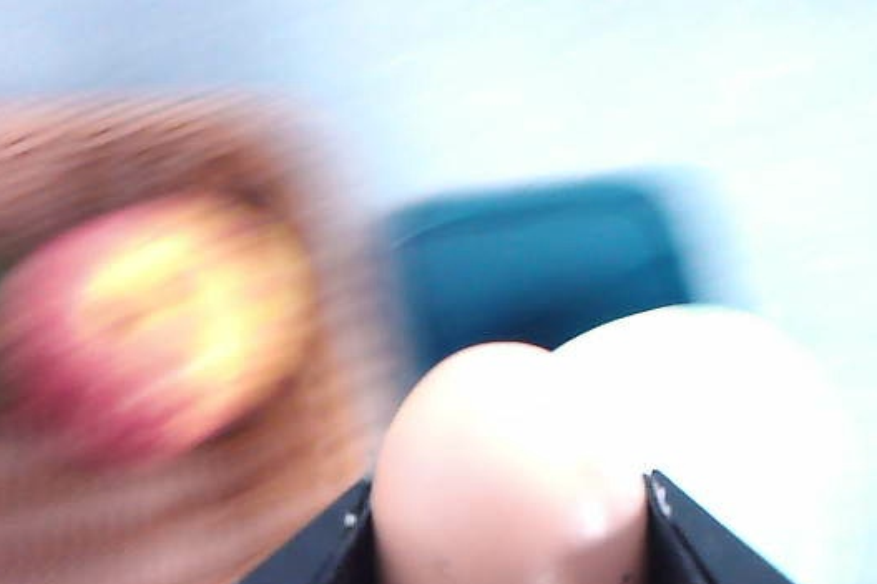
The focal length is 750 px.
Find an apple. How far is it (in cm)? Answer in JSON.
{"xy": [155, 321], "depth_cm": 21.3}
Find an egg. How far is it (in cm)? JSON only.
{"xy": [509, 511], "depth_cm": 9.6}
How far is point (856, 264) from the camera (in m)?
0.44
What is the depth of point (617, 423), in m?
0.11
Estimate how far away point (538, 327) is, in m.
0.35
